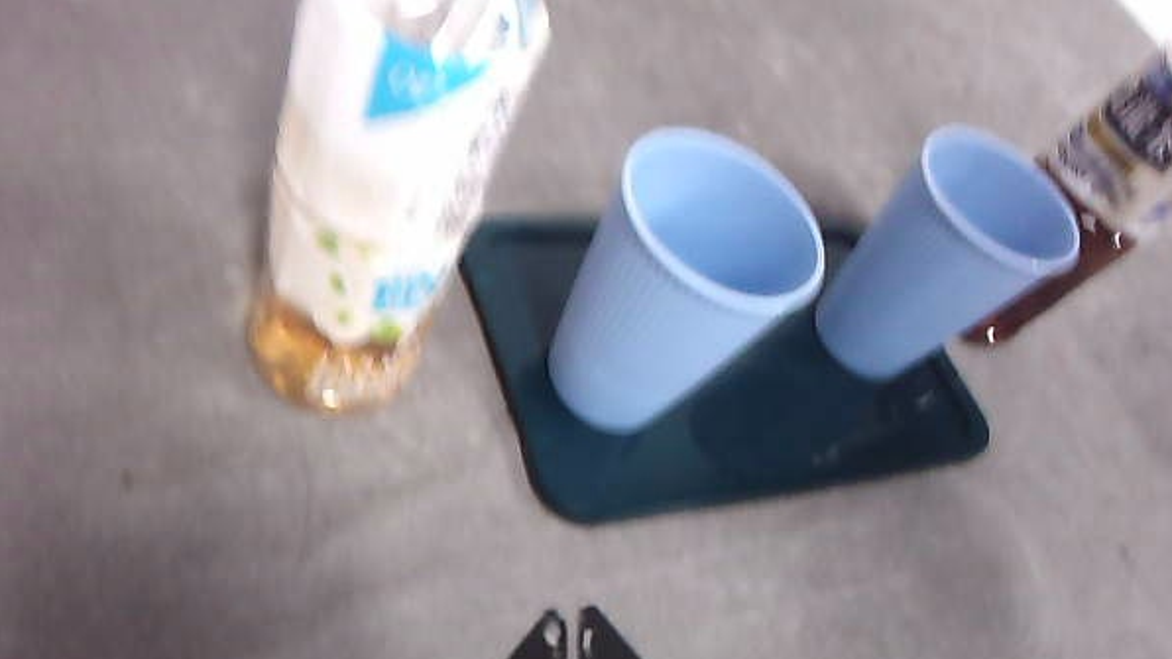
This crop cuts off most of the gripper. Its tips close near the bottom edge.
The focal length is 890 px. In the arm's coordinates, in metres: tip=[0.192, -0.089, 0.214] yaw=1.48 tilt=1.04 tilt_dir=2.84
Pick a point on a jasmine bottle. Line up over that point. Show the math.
Jasmine bottle: at (392, 168)
Where the gripper would land: below the image
Gap right in the image ≈ -0.034 m
Gap up in the image ≈ 0.154 m
Image right, in the arm's axes = (cos(yaw), sin(yaw)) = (cos(1.48), sin(1.48)) = (0.091, 0.996)
Image up, in the arm's axes = (-sin(yaw), cos(yaw)) = (-0.996, 0.091)
Move = gap right · image right + gap up · image up = -0.034 · (0.091, 0.996) + 0.154 · (-0.996, 0.091) = (-0.156, -0.020) m
New position = tip + move = (0.192, -0.089) + (-0.156, -0.020) = (0.036, -0.109) m
Length of the move = √((-0.156)² + (-0.020)²) = 0.157 m
Lined up already (within 0.02 m)? 0.157 ≥ 0.02, so no
